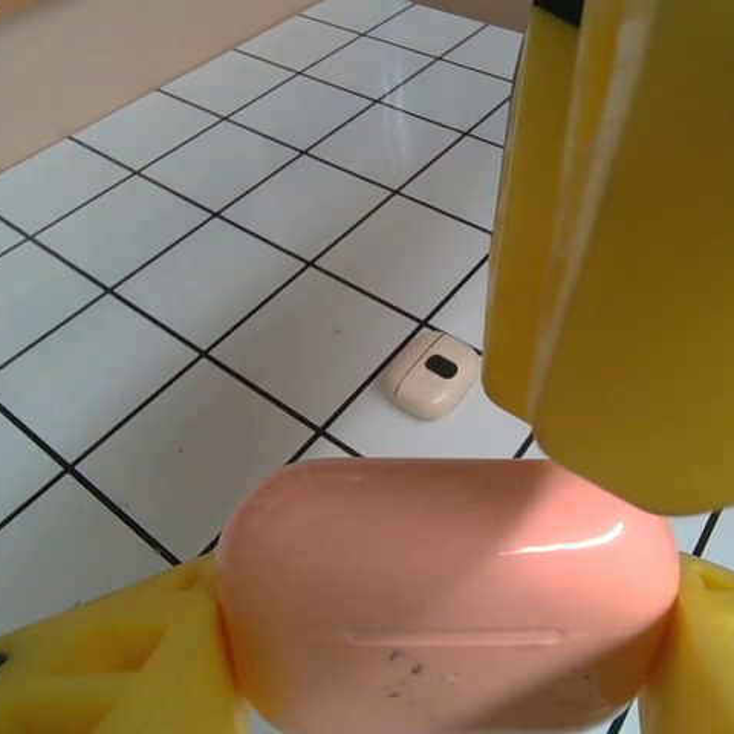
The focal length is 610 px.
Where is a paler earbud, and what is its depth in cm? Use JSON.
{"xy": [433, 376], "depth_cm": 33.8}
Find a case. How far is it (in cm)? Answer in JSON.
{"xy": [445, 589], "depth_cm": 6.7}
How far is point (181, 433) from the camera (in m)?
0.348
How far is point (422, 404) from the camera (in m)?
0.335
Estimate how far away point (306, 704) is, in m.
0.071
